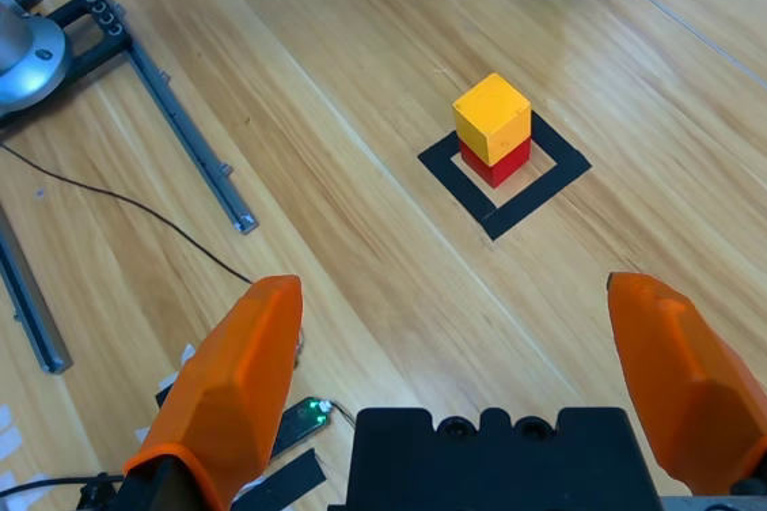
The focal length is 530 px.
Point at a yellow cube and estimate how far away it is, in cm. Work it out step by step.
Location: (493, 114)
Endpoints: (470, 90), (516, 147)
Apparent size = sqrt((516 - 470)^2 + (147 - 90)^2) = 73 px
True size: about 5.3 cm
Distance = focal length * true size / apparent size = 530 * 5.3 / 73 = 38.5 cm
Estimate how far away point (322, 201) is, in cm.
45.2
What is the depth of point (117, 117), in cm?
51.4
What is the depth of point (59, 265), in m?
0.467
